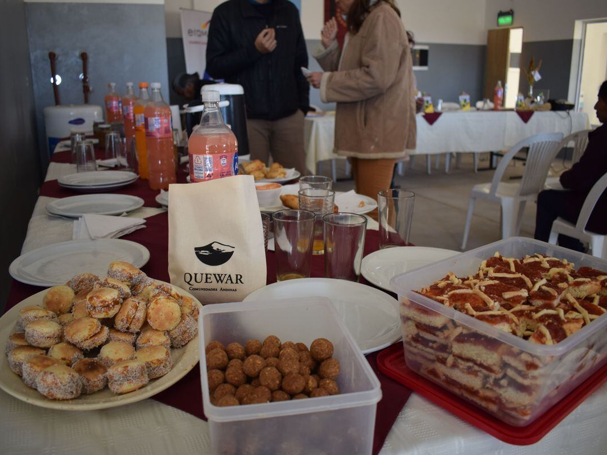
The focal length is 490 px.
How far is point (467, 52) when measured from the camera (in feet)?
31.5

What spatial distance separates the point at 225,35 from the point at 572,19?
24.4 feet

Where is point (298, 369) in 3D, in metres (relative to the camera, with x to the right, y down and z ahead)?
(-0.01, 0.17, 0.60)

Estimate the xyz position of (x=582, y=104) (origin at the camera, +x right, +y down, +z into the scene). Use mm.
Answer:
(4761, -2105, 8492)

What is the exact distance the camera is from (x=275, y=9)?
2.86m

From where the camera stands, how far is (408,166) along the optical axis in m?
7.10

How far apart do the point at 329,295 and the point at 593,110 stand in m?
10.1

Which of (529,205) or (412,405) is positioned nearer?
(412,405)

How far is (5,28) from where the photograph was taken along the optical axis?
2998 millimetres

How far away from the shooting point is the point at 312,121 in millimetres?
5018

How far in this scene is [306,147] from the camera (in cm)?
501

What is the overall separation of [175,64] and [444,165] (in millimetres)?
4278

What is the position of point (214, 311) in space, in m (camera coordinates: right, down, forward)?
(-0.12, 0.11, 0.66)

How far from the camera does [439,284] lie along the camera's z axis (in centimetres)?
75

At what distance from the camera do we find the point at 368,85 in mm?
2248

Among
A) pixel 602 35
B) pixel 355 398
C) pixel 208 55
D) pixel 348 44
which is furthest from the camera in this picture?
pixel 602 35

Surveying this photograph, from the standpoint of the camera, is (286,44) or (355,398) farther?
(286,44)

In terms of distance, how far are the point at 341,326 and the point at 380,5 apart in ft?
6.40

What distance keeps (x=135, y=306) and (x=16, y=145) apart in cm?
287

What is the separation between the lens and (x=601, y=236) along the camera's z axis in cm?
248

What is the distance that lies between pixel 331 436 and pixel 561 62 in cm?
933

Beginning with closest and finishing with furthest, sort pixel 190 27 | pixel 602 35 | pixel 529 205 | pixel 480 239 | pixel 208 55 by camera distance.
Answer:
pixel 208 55
pixel 480 239
pixel 529 205
pixel 190 27
pixel 602 35

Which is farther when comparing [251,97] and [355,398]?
[251,97]
